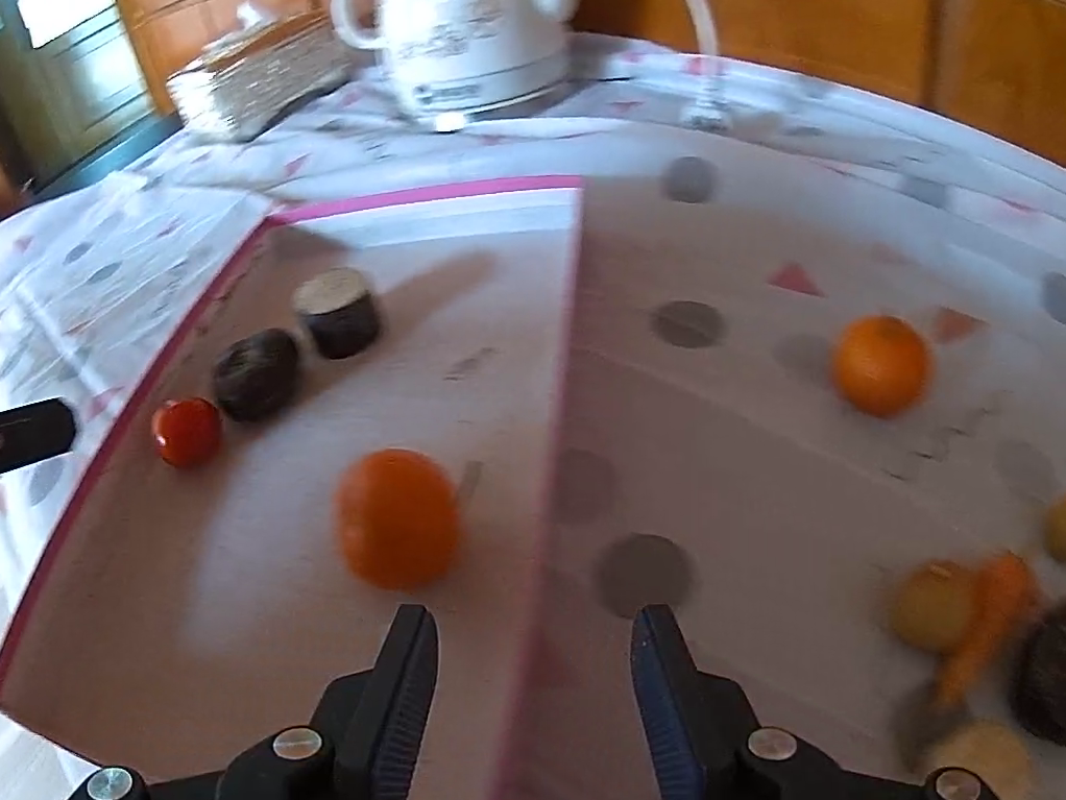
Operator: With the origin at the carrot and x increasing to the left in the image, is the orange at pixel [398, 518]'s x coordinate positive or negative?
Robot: positive
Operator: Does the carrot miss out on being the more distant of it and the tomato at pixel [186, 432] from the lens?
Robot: yes
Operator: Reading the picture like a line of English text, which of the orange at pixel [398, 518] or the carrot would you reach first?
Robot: the orange
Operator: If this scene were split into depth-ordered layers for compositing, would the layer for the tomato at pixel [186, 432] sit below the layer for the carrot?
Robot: yes
